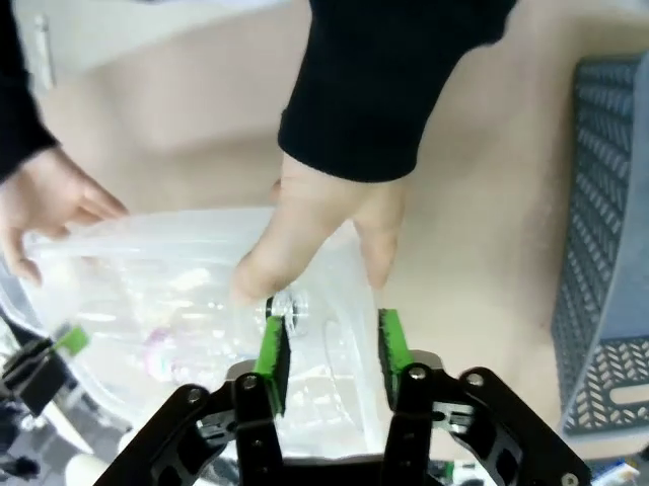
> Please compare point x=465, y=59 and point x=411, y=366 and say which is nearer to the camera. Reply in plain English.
Point x=411, y=366 sits closer.
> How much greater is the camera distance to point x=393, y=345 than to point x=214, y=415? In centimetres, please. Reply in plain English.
3.0 cm behind.
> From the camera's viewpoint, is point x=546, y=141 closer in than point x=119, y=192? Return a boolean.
true
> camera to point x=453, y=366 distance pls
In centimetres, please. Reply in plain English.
That's 38.6 cm.
